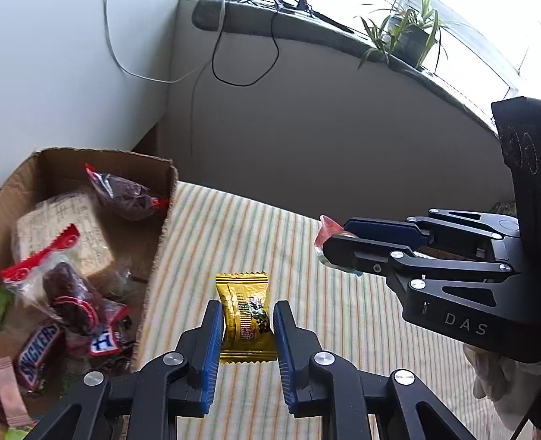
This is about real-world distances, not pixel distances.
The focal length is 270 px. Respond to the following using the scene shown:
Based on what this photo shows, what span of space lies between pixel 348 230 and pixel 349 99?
0.487m

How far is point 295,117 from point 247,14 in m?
0.270

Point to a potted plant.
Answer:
(404,36)

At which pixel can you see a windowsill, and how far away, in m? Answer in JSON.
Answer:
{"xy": [297, 27], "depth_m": 0.448}

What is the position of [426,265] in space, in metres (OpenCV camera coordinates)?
(0.074, 0.020, 0.107)

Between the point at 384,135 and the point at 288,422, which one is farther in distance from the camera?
the point at 384,135

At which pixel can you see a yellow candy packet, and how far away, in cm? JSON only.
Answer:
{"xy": [245, 316], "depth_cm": 11.2}

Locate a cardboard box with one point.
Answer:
(157,256)

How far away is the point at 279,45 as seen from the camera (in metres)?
0.481

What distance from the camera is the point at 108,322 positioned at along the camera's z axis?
0.126 meters

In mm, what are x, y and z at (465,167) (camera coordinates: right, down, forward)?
(573, -164, 609)

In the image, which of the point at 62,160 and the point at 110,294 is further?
the point at 62,160

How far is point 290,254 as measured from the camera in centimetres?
26.6

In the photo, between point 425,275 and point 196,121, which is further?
point 196,121

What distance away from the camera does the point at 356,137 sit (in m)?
0.612

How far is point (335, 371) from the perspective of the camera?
2.67 inches

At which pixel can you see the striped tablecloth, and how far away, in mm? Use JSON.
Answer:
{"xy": [236, 234], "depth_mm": 261}

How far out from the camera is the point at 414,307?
94mm

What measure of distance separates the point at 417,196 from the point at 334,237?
692 mm

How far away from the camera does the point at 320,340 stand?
0.213 metres

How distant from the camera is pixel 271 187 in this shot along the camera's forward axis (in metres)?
0.745

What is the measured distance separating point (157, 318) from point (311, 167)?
58.1 cm
